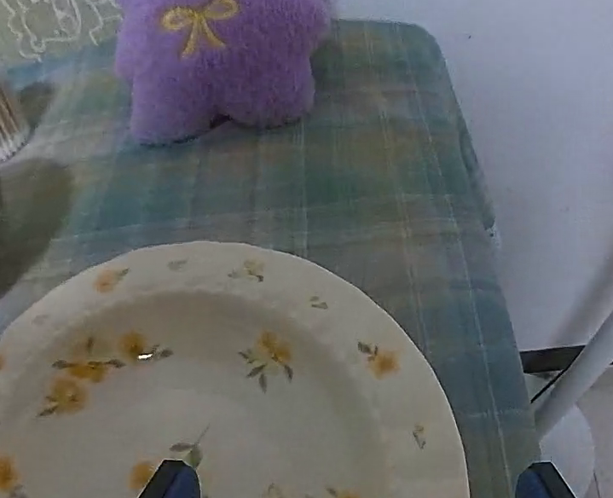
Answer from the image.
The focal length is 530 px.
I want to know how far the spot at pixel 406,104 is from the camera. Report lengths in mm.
325 mm
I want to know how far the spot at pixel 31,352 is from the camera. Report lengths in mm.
195 mm
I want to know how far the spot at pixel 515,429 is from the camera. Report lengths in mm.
184 mm
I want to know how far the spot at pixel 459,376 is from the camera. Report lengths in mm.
201 mm
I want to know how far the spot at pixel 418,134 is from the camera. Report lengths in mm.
303 mm
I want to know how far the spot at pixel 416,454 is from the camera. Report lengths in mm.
153 mm
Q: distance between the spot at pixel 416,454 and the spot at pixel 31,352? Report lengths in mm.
157 mm
